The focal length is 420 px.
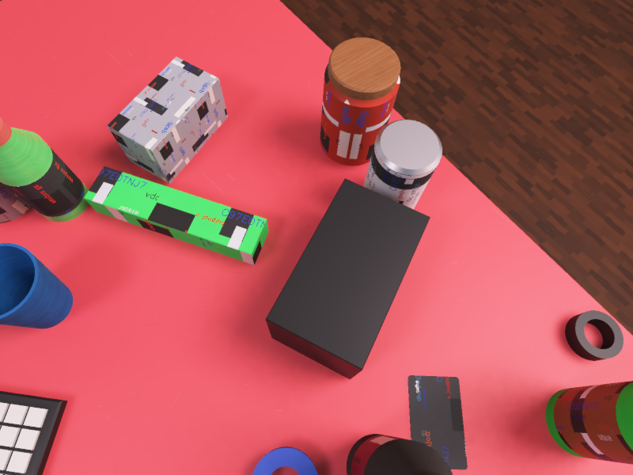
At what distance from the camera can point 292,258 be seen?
489 mm

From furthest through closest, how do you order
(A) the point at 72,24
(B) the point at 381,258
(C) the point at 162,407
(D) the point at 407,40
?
(D) the point at 407,40, (A) the point at 72,24, (C) the point at 162,407, (B) the point at 381,258

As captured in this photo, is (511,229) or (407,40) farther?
(407,40)

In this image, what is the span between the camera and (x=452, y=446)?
41.7 cm

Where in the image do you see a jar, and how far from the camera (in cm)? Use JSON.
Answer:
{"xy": [357, 98], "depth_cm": 42.8}

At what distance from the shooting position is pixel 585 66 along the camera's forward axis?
1833mm

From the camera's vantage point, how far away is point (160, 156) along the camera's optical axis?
18.70 inches

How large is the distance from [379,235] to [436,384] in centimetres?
17.2

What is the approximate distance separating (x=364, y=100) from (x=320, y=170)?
12.9cm

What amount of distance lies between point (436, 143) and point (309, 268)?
0.572ft

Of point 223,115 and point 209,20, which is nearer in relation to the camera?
point 223,115

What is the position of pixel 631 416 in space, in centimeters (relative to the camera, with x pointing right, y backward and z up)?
(23.9, -32.0, -13.5)

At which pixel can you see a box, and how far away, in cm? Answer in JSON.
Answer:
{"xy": [346, 279], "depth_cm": 38.3}

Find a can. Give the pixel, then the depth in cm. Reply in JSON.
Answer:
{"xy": [403, 161], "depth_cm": 40.3}

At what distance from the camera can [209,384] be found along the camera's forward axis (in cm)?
43.2

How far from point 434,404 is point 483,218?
230 mm

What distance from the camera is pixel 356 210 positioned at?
0.41 metres

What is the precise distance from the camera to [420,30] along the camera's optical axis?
1.88 meters

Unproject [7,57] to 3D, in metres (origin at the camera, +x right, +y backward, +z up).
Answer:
(-0.434, -0.592, 0.253)

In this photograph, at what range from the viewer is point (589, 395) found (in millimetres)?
378
